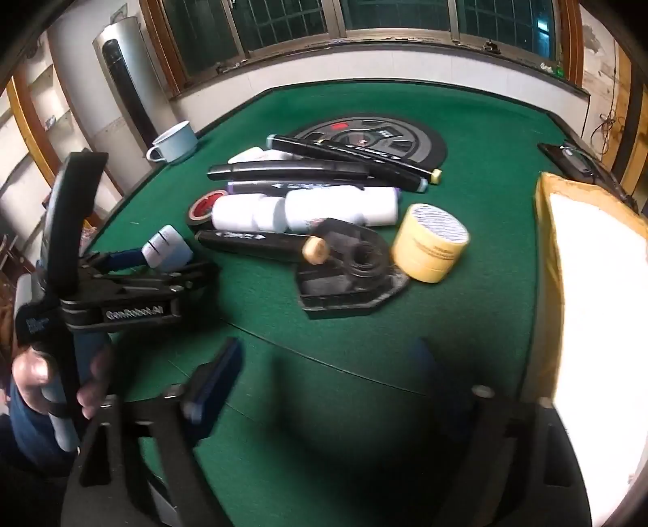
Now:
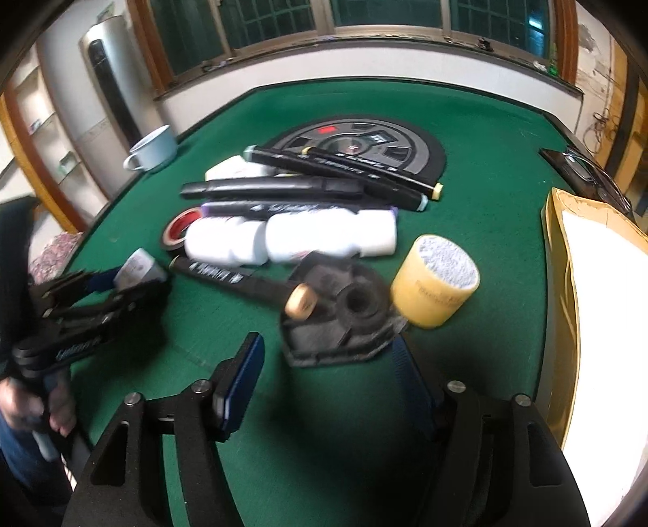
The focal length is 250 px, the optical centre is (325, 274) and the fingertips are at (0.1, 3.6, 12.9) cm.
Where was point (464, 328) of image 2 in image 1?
[458, 286]
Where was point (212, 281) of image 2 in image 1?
[237, 242]
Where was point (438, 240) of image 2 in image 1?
[431, 208]
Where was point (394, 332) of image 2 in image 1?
[393, 285]
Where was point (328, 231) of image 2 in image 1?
[338, 204]
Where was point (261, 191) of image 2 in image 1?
[281, 172]
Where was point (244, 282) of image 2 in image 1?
[266, 239]
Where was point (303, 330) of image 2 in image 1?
[315, 282]
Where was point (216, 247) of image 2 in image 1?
[240, 217]
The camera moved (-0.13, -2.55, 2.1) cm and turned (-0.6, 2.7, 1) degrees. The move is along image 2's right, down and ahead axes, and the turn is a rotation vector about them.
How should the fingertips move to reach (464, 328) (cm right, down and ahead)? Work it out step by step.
Match in image 1: (458, 286)
Lens distortion: too large to triangulate
Estimated depth ≈ 12.5 cm
Right of the camera ≈ 8.0 cm
Down from the camera ≈ 3.1 cm
Offset = (right, down, depth) − fingertips = (8.0, 3.1, 12.5) − (0.1, 3.6, 12.9) = (7.9, -0.5, -0.4) cm
Between the fingers? no
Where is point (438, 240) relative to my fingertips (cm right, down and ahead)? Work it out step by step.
Match in image 1: (431, 208)
Lens distortion: too large to triangulate
Estimated depth ≈ 12.2 cm
Right of the camera ≈ 6.0 cm
Down from the camera ≈ -1.8 cm
Offset = (right, down, depth) − fingertips = (6.0, -1.8, 12.2) − (0.1, 3.6, 12.9) = (5.9, -5.4, -0.7) cm
Between the fingers? no
